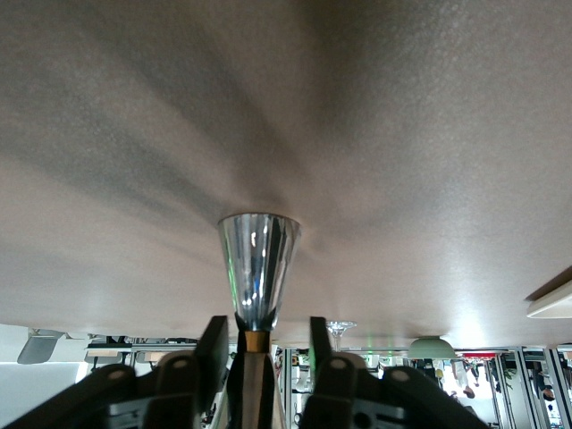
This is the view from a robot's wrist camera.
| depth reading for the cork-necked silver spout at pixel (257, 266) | 14.3 cm |
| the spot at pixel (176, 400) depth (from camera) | 9.0 cm |
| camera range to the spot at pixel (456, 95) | 8.1 cm |
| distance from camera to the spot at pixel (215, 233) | 17.1 cm |
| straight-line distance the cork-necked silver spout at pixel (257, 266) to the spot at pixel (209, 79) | 8.3 cm |
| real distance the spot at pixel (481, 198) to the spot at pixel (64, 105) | 14.0 cm |
